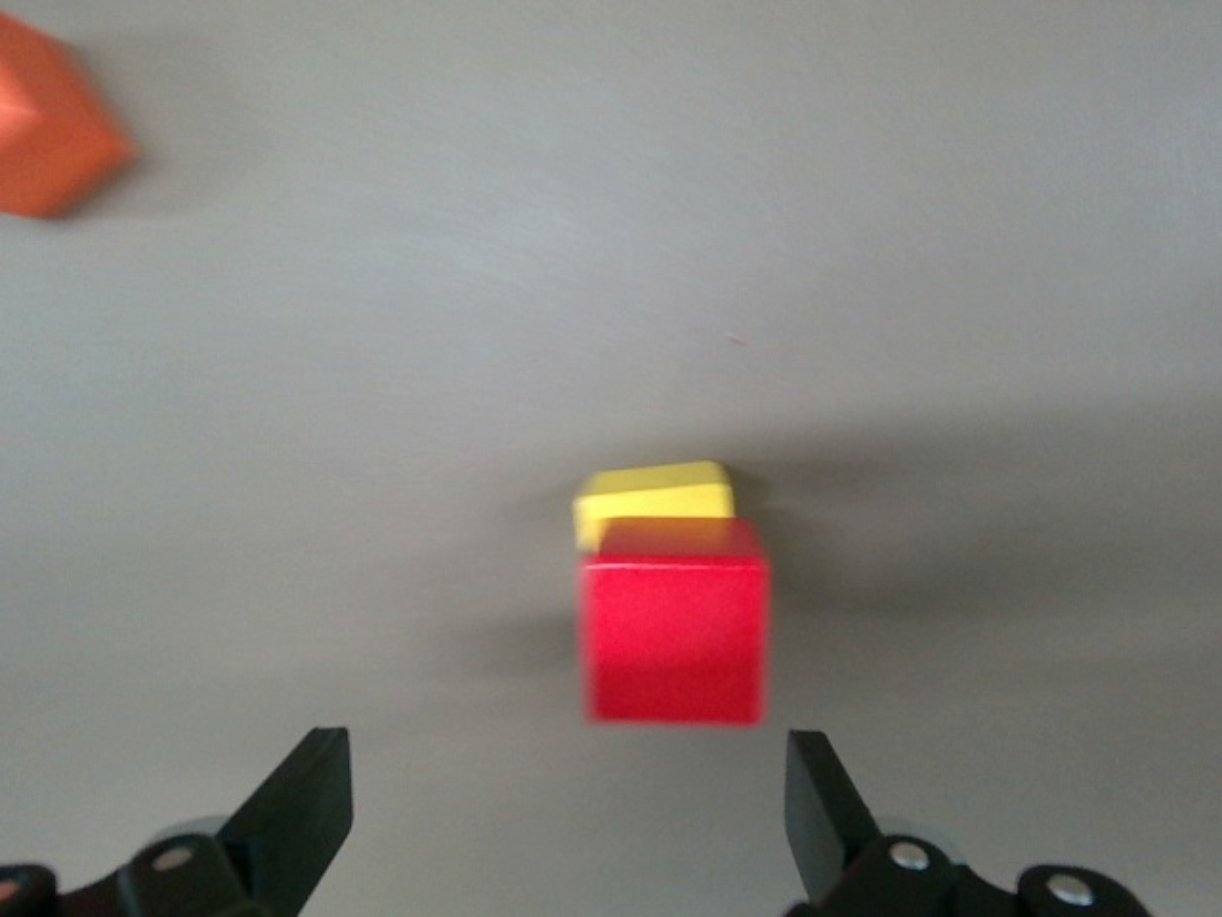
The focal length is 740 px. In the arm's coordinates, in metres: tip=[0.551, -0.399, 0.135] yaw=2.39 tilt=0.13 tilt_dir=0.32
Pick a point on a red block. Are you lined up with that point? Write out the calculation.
Red block: pixel (674, 635)
Going straight down, the gripper lands at: (592, 644)
Error right in the image ≈ 0.023 m
Error up in the image ≈ 0.003 m
Image right, in the arm's axes = (cos(yaw), sin(yaw)) = (cos(2.39), sin(2.39)) = (-0.731, 0.683)
Image up, in the arm's axes = (-sin(yaw), cos(yaw)) = (-0.683, -0.731)
Move = error right * image right + error up * image up = 0.023 * (-0.731, 0.683) + 0.003 * (-0.683, -0.731) = (-0.019, 0.014) m
New position = tip + move = (0.551, -0.399) + (-0.019, 0.014) = (0.532, -0.385) m
Length of the move = sqrt((-0.019)^2 + 0.014^2) = 0.024 m
Lined up (within 0.02 m)? 0.024 >= 0.02, so no
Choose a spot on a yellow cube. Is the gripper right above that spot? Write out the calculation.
Yellow cube: pixel (659, 499)
Going straight down, the gripper lands at: (592, 644)
Error right in the image ≈ 0.019 m
Error up in the image ≈ 0.030 m
Image right, in the arm's axes = (cos(yaw), sin(yaw)) = (cos(2.39), sin(2.39)) = (-0.731, 0.683)
Image up, in the arm's axes = (-sin(yaw), cos(yaw)) = (-0.683, -0.731)
Move = error right * image right + error up * image up = 0.019 * (-0.731, 0.683) + 0.030 * (-0.683, -0.731) = (-0.034, -0.009) m
New position = tip + move = (0.551, -0.399) + (-0.034, -0.009) = (0.517, -0.408) m
Length of the move = sqrt((-0.034)^2 + (-0.009)^2) = 0.035 m
Lined up (within 0.02 m)? 0.035 >= 0.02, so no
